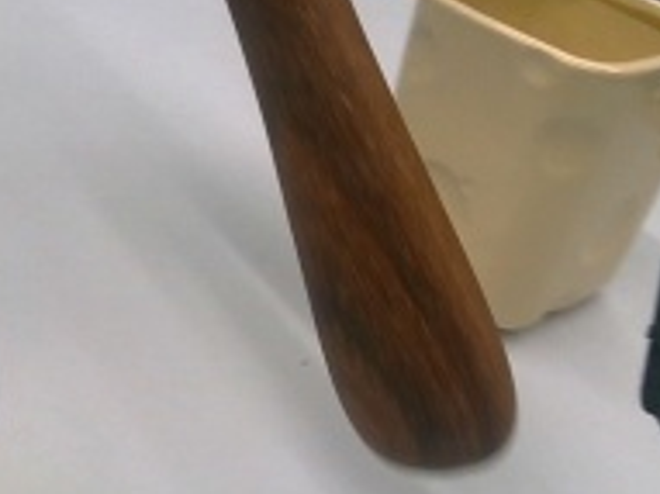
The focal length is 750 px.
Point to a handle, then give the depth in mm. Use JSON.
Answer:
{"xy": [381, 250], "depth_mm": 134}

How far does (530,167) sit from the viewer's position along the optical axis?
23.6 cm

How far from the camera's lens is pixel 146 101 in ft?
1.248

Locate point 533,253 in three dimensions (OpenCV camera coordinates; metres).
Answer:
(0.067, 0.002, 0.257)

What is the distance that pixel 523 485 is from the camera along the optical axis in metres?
0.234

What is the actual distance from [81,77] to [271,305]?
0.193 m

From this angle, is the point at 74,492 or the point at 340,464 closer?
the point at 74,492

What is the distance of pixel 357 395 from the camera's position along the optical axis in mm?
142

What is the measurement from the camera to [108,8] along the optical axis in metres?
0.465

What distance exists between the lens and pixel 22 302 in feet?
0.841

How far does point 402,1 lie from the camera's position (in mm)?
555

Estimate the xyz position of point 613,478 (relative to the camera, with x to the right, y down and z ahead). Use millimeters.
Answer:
(86, 71, 242)

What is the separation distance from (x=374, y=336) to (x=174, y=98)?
0.926 ft

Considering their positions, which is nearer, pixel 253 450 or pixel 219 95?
pixel 253 450

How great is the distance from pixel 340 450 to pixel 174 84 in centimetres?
24.3

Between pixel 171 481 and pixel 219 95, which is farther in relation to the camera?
pixel 219 95

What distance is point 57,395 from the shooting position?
22.8cm

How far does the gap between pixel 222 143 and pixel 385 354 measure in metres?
0.242
